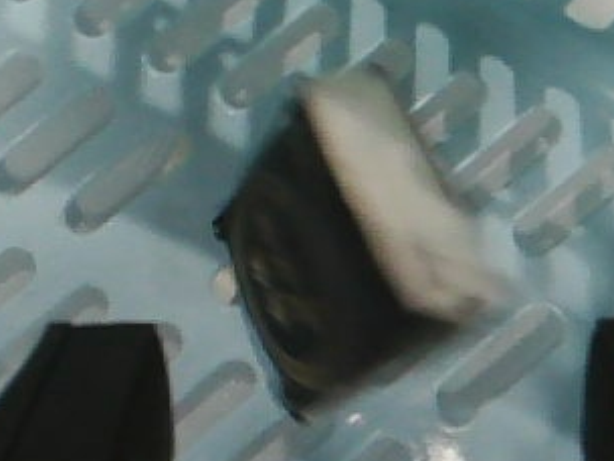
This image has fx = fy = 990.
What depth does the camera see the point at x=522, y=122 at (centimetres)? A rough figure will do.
26 cm
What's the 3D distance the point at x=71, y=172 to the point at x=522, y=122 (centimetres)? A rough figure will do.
12 cm
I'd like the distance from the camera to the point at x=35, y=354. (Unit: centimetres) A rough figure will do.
11 cm
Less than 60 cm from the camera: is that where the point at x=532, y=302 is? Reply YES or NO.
YES
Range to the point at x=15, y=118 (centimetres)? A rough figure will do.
27 cm
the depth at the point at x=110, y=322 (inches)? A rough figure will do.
10 in
